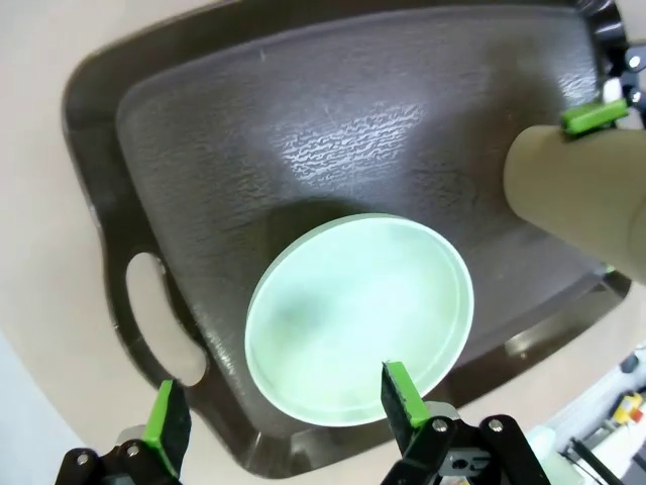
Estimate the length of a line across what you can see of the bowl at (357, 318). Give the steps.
Actual size: about 11.1 cm
Opposite edges: (252, 377), (462, 260)
Apparent size = sqrt((462 - 252)^2 + (377 - 260)^2) = 240 px
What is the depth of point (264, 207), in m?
0.192
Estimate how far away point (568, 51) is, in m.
0.191
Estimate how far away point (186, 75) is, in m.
0.162
